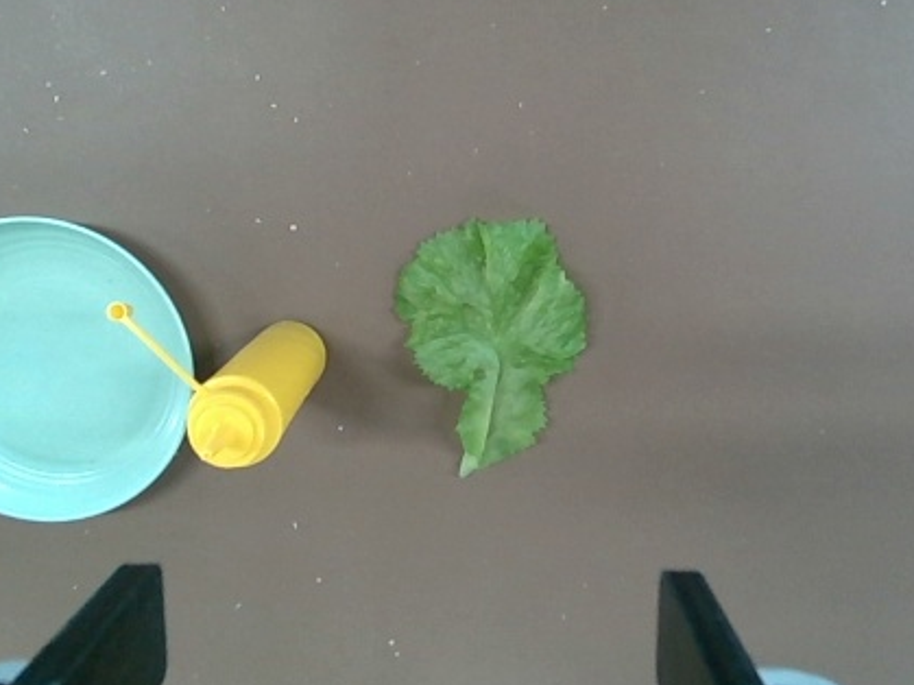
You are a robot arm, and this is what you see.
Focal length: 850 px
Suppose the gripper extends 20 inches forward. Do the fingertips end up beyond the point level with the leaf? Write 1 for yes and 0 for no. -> 1
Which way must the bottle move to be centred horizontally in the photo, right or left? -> right
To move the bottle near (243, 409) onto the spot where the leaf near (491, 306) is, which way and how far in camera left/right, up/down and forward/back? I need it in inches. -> 4.8 inches to the right, 1.8 inches up, 5.3 inches forward
